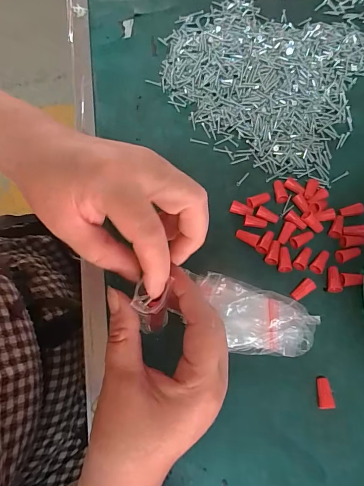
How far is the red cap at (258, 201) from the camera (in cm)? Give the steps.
Edge pixels: (246, 204), (270, 196)
True span: about 2.5 cm
Apparent span = sqrt((270 - 246)^2 + (204 - 196)^2) = 25 px
Focal length: about 350 px
Depth = focal length * true span / apparent span = 350 * 2.5 / 25 = 35.0 cm
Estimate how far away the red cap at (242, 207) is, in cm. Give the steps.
Edge pixels: (230, 205), (252, 213)
True span: about 2.3 cm
Apparent span = sqrt((252 - 230)^2 + (213 - 205)^2) = 23 px
Depth = focal length * true span / apparent span = 350 * 2.3 / 23 = 35.0 cm
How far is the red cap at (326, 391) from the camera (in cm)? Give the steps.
Edge pixels: (323, 376), (327, 409)
True span: about 2.7 cm
Apparent span = sqrt((327 - 323)^2 + (409 - 376)^2) = 33 px
Depth = focal length * true span / apparent span = 350 * 2.7 / 33 = 28.6 cm
